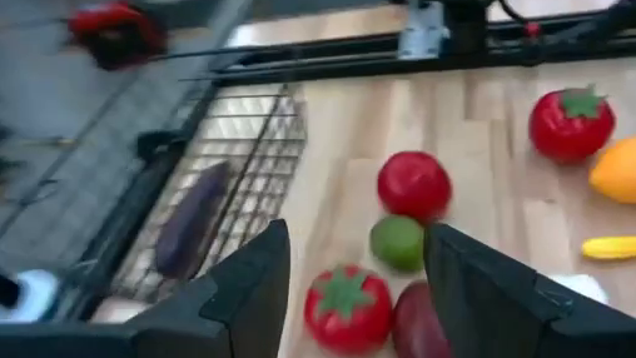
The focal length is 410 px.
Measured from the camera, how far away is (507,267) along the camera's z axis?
0.253 feet

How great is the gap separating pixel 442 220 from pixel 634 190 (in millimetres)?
155

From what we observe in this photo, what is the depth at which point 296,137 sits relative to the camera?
51.9cm

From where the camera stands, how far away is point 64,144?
2.259 m

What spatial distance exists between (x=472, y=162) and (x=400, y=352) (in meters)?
0.222

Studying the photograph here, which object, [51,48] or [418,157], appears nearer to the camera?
[418,157]

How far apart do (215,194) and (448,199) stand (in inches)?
10.20

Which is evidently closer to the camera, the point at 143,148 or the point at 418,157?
the point at 418,157

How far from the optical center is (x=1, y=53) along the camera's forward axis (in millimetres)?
3436

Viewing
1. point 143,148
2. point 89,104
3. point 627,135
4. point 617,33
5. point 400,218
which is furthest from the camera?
point 89,104

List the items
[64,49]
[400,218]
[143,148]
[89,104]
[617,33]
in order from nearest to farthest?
1. [400,218]
2. [617,33]
3. [143,148]
4. [89,104]
5. [64,49]

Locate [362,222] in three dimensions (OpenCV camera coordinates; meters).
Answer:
(0.045, 0.043, 0.412)

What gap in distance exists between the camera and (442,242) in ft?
0.299

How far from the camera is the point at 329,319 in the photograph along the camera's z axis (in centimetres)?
29.4

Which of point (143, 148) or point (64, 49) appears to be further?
point (64, 49)

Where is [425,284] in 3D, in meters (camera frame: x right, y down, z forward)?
(0.078, 0.077, 0.299)

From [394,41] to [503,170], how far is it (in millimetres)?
259

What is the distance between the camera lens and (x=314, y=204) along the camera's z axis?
44.3cm

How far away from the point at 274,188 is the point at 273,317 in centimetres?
38.9

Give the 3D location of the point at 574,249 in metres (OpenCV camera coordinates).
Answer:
(0.215, 0.059, 0.338)

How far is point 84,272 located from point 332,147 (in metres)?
0.310

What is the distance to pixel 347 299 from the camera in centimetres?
29.6

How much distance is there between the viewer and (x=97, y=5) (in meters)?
2.384
